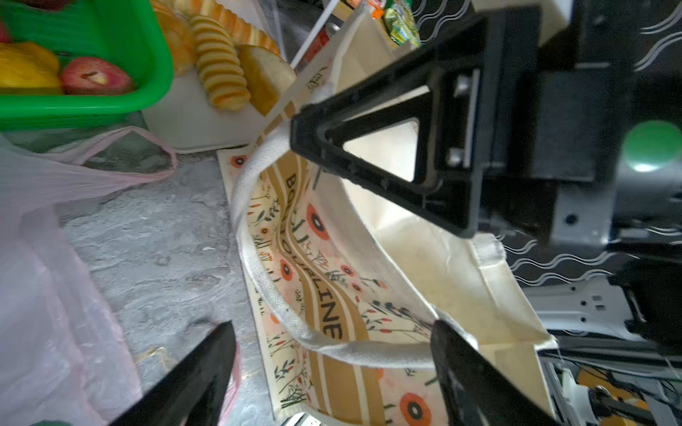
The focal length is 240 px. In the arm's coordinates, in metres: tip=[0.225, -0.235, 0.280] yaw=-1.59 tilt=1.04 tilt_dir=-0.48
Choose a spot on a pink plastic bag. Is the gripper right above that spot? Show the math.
Pink plastic bag: at (69, 379)
Where the gripper would land: (196, 322)
Offset right in the image ≈ -0.095 m
Offset up in the image ≈ -0.042 m
Image right, in the arm's axes = (cos(yaw), sin(yaw)) = (cos(-1.59), sin(-1.59)) = (-0.019, -1.000)
Image up, in the arm's axes = (-sin(yaw), cos(yaw)) = (1.000, -0.019)
Move = offset right * image right + offset up * image up = -0.095 * (-0.019, -1.000) + (-0.042) * (1.000, -0.019) = (-0.040, 0.096) m
Goal = tip + move = (0.225, -0.235) + (-0.040, 0.096) = (0.185, -0.139) m
Distance to move = sqrt((-0.040)^2 + 0.096^2) = 0.104 m
Lined up (within 0.02 m)? 0.104 >= 0.02, so no
